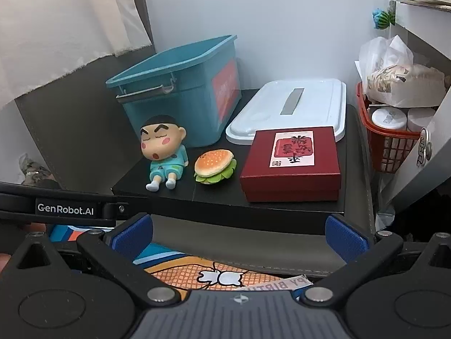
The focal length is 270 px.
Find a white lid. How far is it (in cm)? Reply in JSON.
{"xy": [320, 105], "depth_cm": 46.5}
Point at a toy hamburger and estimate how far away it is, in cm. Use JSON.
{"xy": [213, 166], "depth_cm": 34.6}
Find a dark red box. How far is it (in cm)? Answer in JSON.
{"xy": [291, 166], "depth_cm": 29.1}
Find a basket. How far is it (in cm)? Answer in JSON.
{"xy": [390, 146], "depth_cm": 33.1}
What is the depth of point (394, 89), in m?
0.300
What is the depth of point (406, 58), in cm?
29.5
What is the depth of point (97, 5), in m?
0.448
